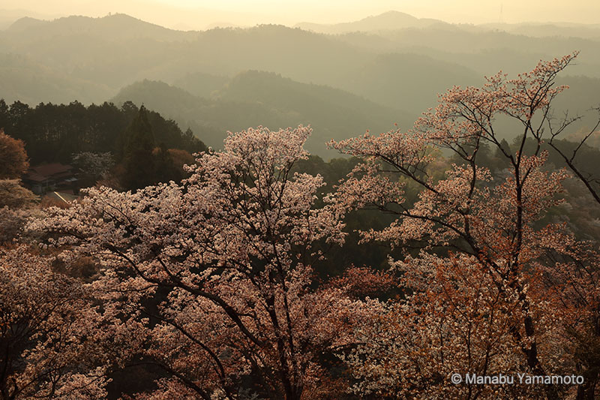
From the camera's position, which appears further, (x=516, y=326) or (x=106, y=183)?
(x=106, y=183)

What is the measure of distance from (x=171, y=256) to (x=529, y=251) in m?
13.6

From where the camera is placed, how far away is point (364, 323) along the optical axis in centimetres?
1655

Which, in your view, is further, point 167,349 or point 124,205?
point 167,349

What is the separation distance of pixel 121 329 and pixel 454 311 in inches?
494

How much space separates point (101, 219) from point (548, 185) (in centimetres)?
1622

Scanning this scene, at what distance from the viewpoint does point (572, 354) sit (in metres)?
14.4

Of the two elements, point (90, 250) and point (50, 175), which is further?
point (50, 175)

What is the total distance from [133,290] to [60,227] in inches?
125

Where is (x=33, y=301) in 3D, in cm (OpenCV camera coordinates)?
(-929, 353, 1385)

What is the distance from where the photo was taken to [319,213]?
55.9ft

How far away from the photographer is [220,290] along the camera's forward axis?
1560 centimetres

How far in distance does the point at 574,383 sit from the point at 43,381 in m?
24.8

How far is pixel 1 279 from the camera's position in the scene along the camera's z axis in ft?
44.3

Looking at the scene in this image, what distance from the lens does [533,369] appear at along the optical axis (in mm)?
12266

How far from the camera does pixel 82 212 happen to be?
13039mm

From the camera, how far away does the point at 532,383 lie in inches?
458

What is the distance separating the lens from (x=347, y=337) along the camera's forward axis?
16.6m

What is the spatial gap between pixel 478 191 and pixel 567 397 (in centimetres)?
1121

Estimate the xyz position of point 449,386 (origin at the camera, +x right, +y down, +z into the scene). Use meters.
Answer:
(4.25, 5.28, 11.28)

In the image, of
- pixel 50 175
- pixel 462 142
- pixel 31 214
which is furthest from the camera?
pixel 50 175

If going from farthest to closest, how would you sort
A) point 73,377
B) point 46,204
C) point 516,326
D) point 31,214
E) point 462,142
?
point 46,204, point 31,214, point 73,377, point 462,142, point 516,326

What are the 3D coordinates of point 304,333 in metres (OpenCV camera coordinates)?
(0.15, 4.93, 14.68)
